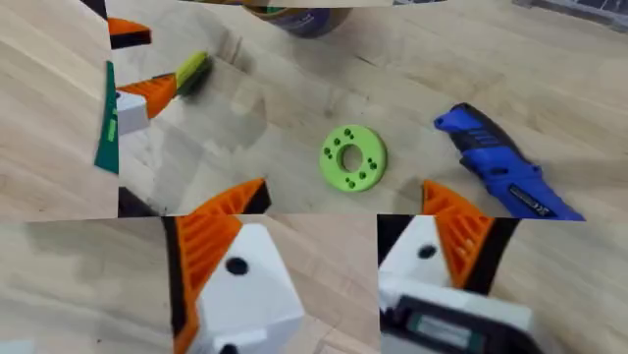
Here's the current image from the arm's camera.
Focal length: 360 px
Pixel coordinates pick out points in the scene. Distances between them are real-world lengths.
Prompt: I'd like to know the distance between the spot at (488, 60) and the spot at (199, 196).
Response: 18.4 inches

Prompt: Please report the distance between the lens and the spot at (492, 98).
Response: 20.2 inches

Prompt: I'd like to know the distance between the spot at (185, 205) and the spot at (442, 96).
Response: 16.3 inches

